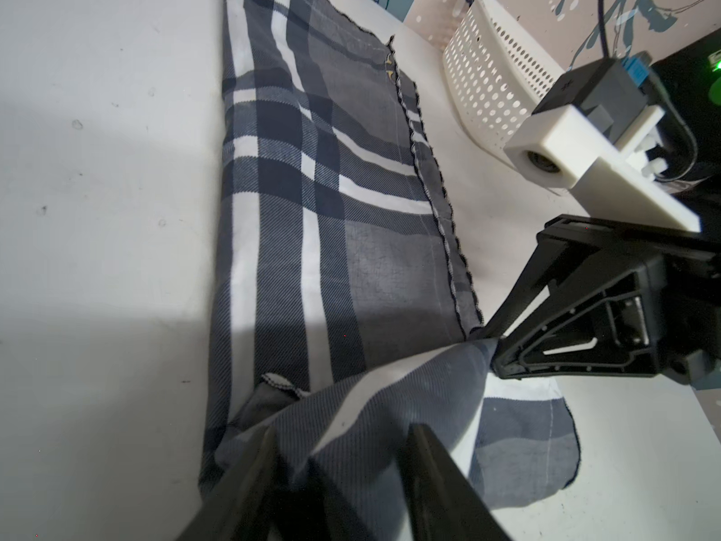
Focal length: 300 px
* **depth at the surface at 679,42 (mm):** 598
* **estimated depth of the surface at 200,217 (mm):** 156
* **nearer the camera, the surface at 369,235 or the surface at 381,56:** surface at 369,235
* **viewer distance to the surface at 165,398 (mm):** 121
